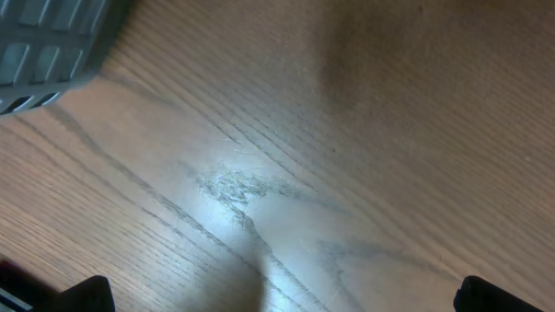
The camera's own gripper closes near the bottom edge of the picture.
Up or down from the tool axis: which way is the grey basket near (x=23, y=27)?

up

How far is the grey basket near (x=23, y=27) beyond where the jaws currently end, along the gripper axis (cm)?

9.9

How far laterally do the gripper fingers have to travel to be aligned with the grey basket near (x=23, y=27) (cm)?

11.5 to the left

